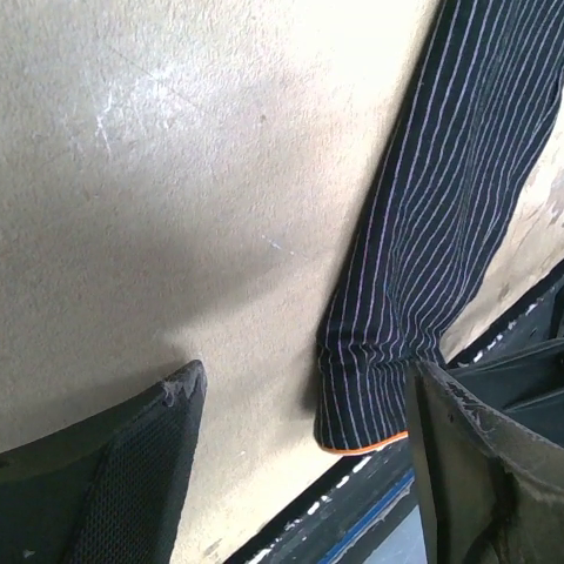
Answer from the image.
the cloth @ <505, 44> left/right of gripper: right
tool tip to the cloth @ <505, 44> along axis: 10.9 cm
